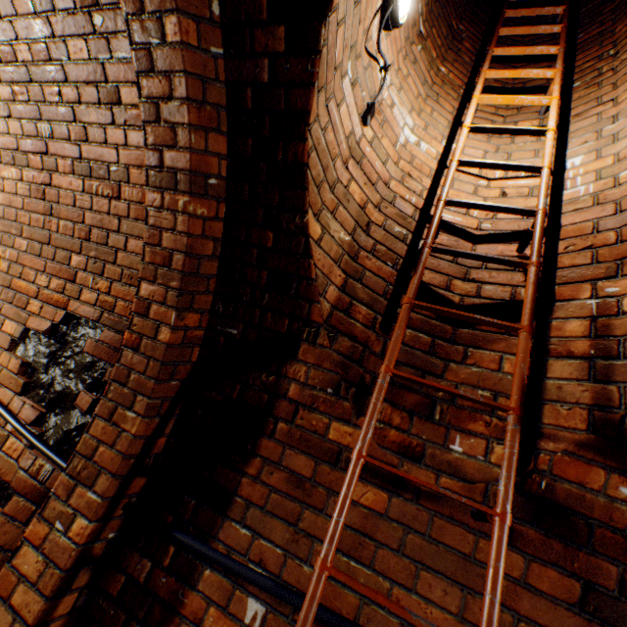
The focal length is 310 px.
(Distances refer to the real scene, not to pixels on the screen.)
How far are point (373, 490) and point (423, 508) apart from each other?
19 cm

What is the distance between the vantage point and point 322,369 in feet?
4.53

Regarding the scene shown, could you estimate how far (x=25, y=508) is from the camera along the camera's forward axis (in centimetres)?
157

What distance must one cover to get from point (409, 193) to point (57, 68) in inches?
79.7

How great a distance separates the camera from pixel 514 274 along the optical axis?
156cm

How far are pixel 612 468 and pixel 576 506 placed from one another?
0.17 m

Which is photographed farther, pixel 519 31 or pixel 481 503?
pixel 519 31

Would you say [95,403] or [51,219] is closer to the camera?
[95,403]

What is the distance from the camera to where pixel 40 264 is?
6.89 feet

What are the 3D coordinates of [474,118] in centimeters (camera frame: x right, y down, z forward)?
(116, -141, 226)

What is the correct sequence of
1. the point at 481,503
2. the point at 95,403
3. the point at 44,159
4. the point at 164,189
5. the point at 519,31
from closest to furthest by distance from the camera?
the point at 481,503 → the point at 164,189 → the point at 95,403 → the point at 44,159 → the point at 519,31

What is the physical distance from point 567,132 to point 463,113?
0.69m

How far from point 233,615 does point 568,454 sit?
138 centimetres

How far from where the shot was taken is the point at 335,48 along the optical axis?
1230 mm

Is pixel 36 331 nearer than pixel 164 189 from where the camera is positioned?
No

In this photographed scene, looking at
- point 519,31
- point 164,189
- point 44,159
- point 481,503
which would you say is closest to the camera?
point 481,503

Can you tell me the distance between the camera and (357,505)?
4.12 ft

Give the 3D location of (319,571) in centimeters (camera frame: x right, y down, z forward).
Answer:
(2, 73, 89)

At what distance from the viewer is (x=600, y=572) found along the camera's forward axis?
3.30ft

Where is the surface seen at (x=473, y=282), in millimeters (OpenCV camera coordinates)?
(825, -159, 1614)

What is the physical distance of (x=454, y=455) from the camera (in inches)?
48.3

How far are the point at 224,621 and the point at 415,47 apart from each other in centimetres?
331

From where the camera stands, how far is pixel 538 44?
8.68 feet
